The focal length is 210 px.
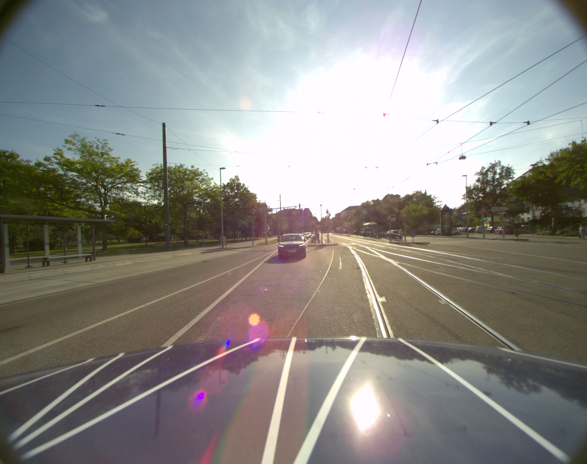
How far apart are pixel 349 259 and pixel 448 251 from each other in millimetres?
7260

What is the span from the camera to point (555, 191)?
26913 mm

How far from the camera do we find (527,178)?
1187 inches

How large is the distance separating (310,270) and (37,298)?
885 centimetres

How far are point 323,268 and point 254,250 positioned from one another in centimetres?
1382

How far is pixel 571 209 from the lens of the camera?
33448 mm

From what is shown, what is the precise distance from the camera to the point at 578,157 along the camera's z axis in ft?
63.3

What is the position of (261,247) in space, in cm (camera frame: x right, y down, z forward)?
(-426, 167, 2605)

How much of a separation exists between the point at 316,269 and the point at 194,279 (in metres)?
5.06

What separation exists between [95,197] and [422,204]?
63.4 meters

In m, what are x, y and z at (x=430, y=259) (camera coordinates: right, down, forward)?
(6.87, 1.27, 10.40)

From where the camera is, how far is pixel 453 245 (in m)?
16.8

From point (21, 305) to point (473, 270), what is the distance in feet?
46.7

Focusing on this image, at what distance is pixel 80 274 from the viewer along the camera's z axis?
949cm

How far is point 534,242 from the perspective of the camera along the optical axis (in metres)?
16.4

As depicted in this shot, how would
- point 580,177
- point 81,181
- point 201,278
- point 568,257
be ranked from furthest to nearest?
point 580,177
point 81,181
point 568,257
point 201,278

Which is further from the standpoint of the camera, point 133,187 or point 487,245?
point 133,187

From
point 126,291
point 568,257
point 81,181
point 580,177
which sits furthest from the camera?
point 580,177

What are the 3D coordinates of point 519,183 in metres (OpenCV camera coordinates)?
(31.51, -7.11, 28.91)

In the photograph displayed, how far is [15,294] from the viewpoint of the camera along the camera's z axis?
259 inches

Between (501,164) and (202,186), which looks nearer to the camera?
(202,186)

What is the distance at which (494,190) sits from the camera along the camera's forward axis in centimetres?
5163
